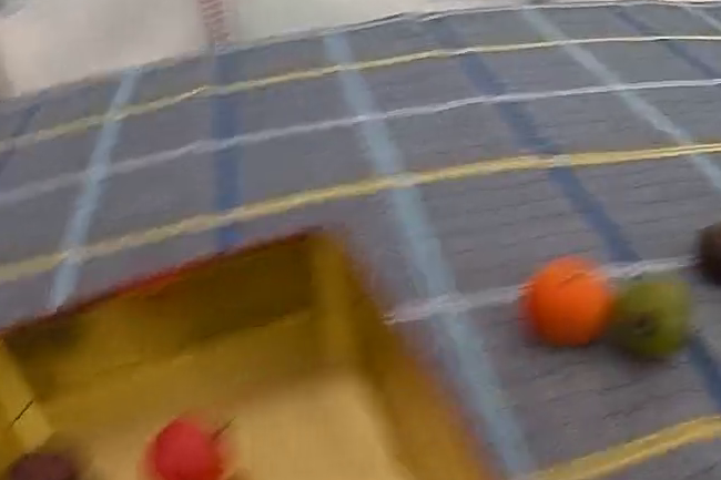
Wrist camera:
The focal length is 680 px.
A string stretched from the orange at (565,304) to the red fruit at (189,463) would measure 16.6 cm.
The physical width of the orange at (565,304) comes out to 4.0 cm.
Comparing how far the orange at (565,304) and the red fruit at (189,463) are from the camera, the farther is the orange.
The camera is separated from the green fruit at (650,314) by 26.8 cm.
